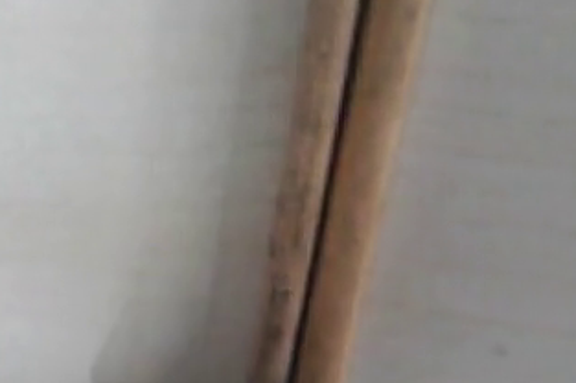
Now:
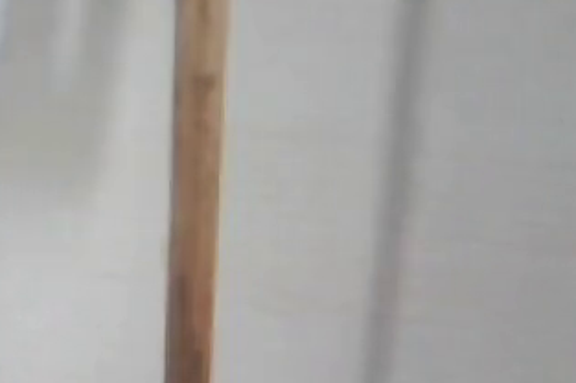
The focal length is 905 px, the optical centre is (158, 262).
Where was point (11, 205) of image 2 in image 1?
out of view
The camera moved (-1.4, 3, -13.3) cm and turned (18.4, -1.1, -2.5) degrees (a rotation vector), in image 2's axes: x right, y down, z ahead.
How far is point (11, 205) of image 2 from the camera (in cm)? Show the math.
In image 1: out of view, so can't triangulate
Depth by eye ≈ 24.7 cm
